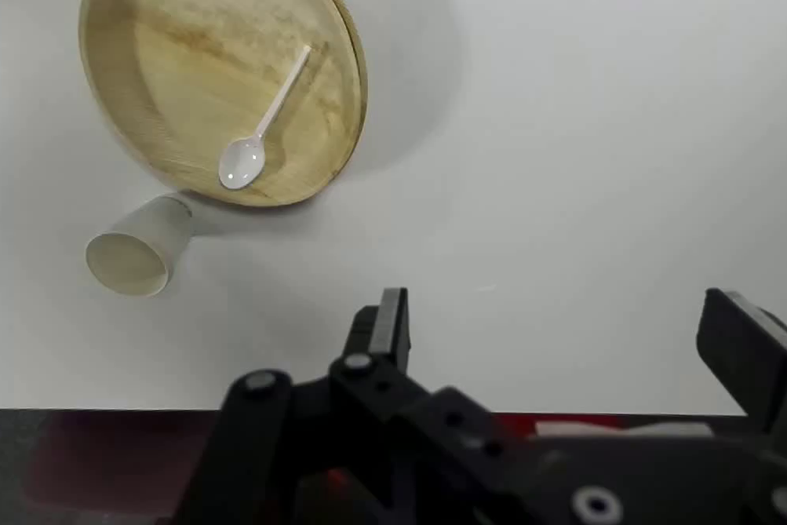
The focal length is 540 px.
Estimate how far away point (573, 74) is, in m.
0.513
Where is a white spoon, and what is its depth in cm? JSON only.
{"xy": [242, 161], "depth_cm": 52.3}
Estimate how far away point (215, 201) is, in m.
0.595
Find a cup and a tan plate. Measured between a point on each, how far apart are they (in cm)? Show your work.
Cup: pixel (158, 241), depth: about 52.1 cm
Tan plate: pixel (197, 25), depth: about 47.5 cm
Difference across the image: about 20.0 cm
Depth difference = 52.1 - 47.5 = 4.6 cm
Distance = sqrt(difference across the image^2 + depth difference^2) = sqrt(20.0^2 + 4.6^2) = 20.5 cm
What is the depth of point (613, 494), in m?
0.074
